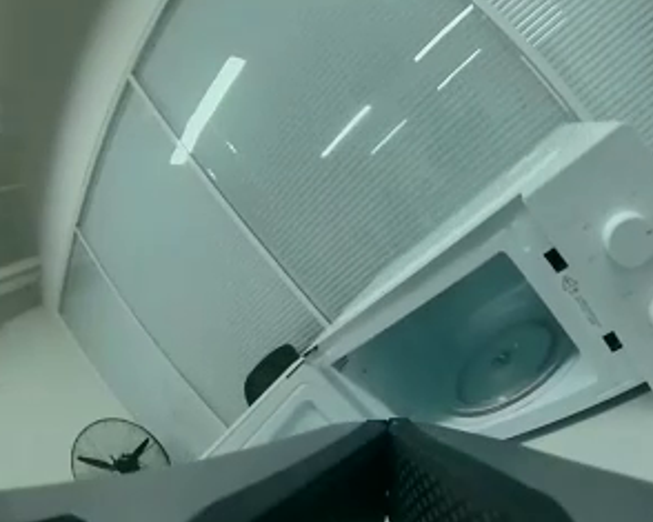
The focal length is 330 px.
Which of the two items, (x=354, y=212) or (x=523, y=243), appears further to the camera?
(x=354, y=212)

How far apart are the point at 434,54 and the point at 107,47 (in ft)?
5.40

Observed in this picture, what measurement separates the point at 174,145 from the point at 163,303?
2.716ft

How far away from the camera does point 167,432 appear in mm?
2284

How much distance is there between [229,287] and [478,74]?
1.24 meters

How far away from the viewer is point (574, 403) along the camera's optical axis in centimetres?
27.5

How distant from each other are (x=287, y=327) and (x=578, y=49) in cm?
137.5

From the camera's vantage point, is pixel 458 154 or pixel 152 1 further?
pixel 152 1

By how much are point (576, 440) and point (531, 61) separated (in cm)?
88.9

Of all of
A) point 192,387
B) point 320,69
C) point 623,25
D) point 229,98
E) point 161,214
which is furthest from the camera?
point 192,387

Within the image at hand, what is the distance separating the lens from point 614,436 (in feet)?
0.76

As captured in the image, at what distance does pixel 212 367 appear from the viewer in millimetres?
1711

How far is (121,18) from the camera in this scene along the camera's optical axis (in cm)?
134.0

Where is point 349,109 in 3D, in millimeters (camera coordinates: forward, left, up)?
(982, -63, 468)

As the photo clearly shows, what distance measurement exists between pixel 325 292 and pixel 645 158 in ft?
3.66

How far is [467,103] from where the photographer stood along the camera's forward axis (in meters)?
0.82

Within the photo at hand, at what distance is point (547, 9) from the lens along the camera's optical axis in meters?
0.63

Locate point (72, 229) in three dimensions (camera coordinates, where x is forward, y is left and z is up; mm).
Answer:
(2010, 1695, 194)

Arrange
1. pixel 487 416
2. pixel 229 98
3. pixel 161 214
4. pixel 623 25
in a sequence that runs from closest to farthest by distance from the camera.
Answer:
pixel 487 416
pixel 623 25
pixel 229 98
pixel 161 214

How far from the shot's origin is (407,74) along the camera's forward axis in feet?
2.85

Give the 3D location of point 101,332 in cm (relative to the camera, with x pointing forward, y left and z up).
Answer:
(227.2, 166.2, -51.6)

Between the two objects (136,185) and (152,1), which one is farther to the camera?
(136,185)

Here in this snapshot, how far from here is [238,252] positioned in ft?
4.49
